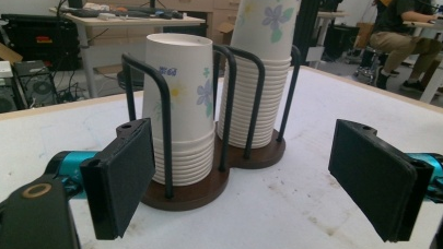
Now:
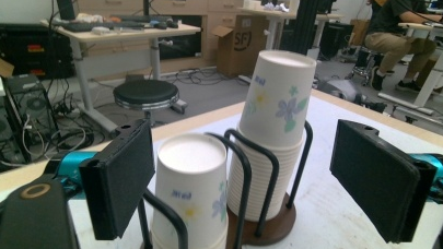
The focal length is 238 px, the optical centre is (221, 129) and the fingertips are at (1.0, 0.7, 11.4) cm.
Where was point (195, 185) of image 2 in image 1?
[180, 61]
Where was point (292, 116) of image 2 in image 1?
[278, 25]
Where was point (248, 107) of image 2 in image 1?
[238, 21]
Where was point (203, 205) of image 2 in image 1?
[188, 86]
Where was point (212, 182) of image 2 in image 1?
[197, 62]
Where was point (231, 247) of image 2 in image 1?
[218, 163]
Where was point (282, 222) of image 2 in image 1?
[271, 150]
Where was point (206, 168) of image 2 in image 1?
[190, 46]
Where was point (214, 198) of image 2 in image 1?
[199, 82]
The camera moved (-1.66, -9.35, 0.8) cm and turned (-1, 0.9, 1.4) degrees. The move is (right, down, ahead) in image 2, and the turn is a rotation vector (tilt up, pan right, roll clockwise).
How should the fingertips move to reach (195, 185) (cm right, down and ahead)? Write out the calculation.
Same point in image 1: (180, 61)
Lens distortion: small
Without the rotation = (180, 61) rotated by (1, -0.9, -1.4) degrees = (174, 57)
Shift in y = 57 - 185 = -128 px
Pixels from centre = 57 - 129 = -72 px
Depth = (focal length * move down - pixels from centre * move ahead) / shift = (238 * (-9.35) - (-72) * 0.8) / (-128) = (-2225.3 - (-57.6)) / (-128) = -2167.7 / (-128) = 16.9 cm
Right of the camera = (x - centre x) * depth / focal length = (195 - 221) * 16.9 / 238 = -1.8 cm
Down from the camera = (y - centre y) * depth / focal length = (185 - 129) * 16.9 / 238 = 4.0 cm
From the fingertips = (right, down, depth) - fingertips = (-1.8, 4.0, 16.9) - (1.0, 0.7, 11.4) = (-2.8, 3.3, 5.5) cm
Between the fingers? no
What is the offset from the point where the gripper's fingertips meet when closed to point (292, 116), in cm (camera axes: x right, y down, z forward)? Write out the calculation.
Same point in image 1: (278, 25)
Lens distortion: small
Without the rotation = (278, 25) rotated by (1, -0.9, -1.4) degrees = (272, 19)
Shift in y = 19 - 116 = -97 px
Pixels from centre = 19 - 129 = -110 px
Depth = (focal length * move down - pixels from centre * move ahead) / shift = (238 * (-9.35) - (-110) * 0.8) / (-97) = (-2225.3 - (-88)) / (-97) = -2137.3 / (-97) = 22.0 cm
Right of the camera = (x - centre x) * depth / focal length = (292 - 221) * 22.0 / 238 = 6.6 cm
Down from the camera = (y - centre y) * depth / focal length = (116 - 129) * 22.0 / 238 = -1.2 cm
From the fingertips = (right, down, depth) - fingertips = (6.6, -1.2, 22.0) - (1.0, 0.7, 11.4) = (5.6, -1.9, 10.6) cm
Between the fingers? no
